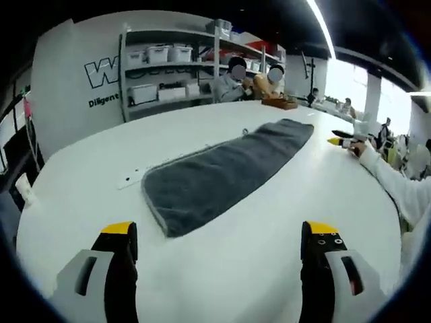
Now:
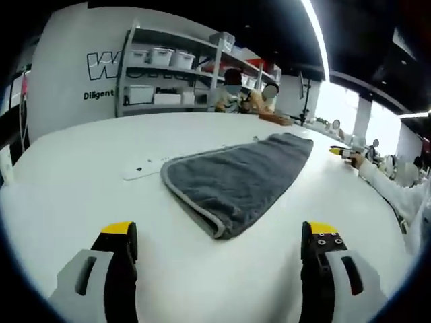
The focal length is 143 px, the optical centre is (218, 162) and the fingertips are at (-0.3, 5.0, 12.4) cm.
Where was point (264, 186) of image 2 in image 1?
[228, 190]
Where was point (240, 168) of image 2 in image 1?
[211, 171]
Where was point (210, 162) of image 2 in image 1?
[182, 168]
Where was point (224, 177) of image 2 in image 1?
[191, 183]
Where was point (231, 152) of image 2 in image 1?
[207, 153]
